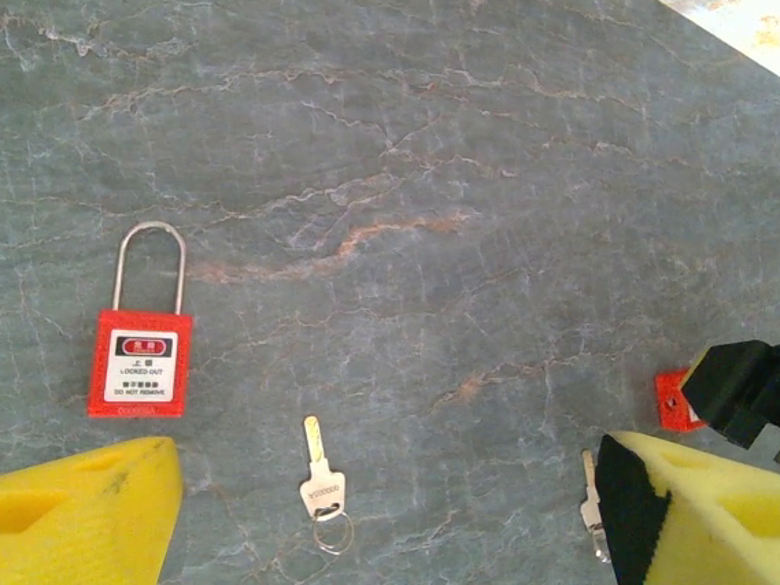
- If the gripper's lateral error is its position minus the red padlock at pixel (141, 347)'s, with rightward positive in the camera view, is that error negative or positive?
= positive
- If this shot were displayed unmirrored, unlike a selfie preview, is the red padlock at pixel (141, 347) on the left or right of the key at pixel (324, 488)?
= left
